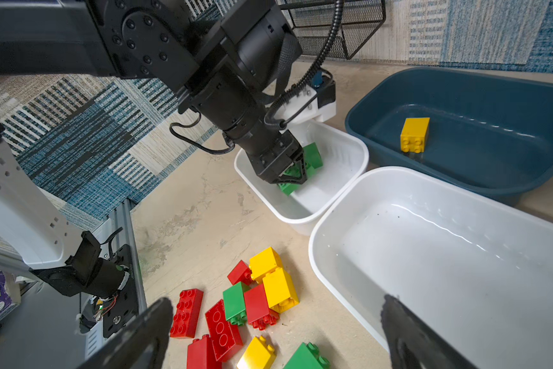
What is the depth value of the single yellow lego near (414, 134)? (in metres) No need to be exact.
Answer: The single yellow lego near (414, 134) sits about 0.33 metres away.
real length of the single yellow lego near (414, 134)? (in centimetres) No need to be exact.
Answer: Best guess, 5 centimetres.
